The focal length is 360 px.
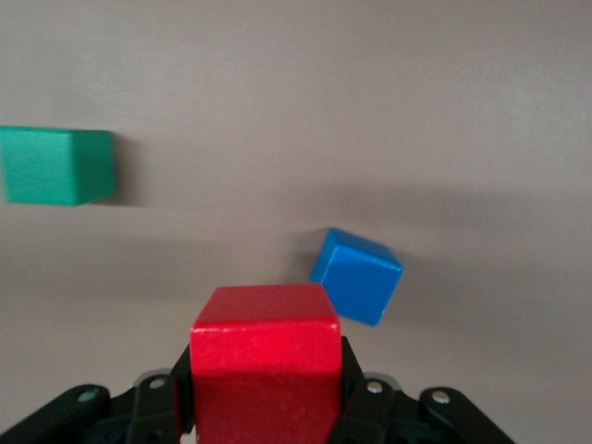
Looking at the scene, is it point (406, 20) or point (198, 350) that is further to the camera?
point (406, 20)

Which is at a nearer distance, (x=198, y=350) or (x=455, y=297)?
(x=198, y=350)

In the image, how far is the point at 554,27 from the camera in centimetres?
24.6

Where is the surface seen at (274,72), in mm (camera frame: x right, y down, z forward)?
(-17, -108, 255)

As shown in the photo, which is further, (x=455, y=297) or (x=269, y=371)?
(x=455, y=297)

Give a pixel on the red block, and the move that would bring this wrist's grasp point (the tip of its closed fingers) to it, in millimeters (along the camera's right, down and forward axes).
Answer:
(264, 362), offset (-1, -12, -41)

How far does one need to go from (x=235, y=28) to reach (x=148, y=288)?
212 millimetres

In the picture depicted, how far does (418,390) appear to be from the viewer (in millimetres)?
317

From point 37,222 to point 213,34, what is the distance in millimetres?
202

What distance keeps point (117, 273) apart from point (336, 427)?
25.9 centimetres

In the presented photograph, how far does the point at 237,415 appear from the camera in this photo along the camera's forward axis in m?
0.12

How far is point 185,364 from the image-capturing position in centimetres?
13.0

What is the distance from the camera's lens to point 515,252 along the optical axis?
0.29 meters

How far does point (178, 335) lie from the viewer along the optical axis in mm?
306

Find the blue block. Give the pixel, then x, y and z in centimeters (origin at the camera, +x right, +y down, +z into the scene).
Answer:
(358, 276), at (4.1, 3.6, 24.2)

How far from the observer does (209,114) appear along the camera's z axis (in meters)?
0.26

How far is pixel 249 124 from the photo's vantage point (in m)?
0.26

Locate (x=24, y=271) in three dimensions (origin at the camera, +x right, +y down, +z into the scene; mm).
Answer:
(-227, 40, 294)

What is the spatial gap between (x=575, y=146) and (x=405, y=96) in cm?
13.5
